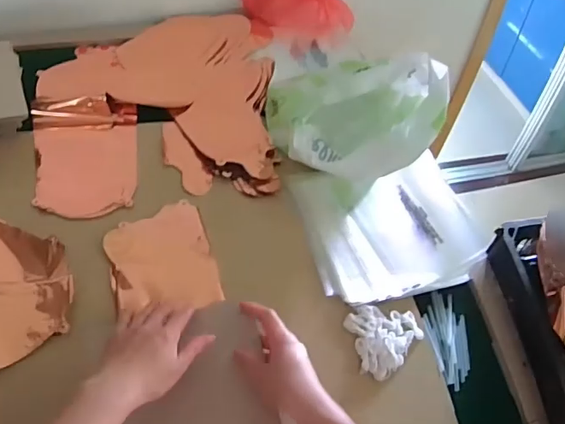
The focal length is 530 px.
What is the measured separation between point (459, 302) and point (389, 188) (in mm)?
204

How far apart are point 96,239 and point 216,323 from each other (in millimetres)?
196

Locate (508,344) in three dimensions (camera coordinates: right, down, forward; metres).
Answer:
(0.332, 0.188, 0.688)

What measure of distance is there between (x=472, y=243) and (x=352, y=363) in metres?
0.284

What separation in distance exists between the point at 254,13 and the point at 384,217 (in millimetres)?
499

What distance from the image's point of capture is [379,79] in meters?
0.731

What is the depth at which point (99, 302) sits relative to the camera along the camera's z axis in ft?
1.894

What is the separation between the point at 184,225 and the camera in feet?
2.225

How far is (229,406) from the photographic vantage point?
521mm

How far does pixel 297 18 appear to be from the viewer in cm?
98.8

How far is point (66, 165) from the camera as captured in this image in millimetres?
706

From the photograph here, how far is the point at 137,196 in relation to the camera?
0.690m

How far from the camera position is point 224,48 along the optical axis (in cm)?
94.9

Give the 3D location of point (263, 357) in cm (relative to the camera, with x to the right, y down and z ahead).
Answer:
(-1.4, 15.2, 54.3)

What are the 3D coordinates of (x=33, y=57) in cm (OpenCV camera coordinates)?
(-44.9, -28.4, 85.6)

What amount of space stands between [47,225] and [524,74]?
10.136 ft

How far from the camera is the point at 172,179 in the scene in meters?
0.724
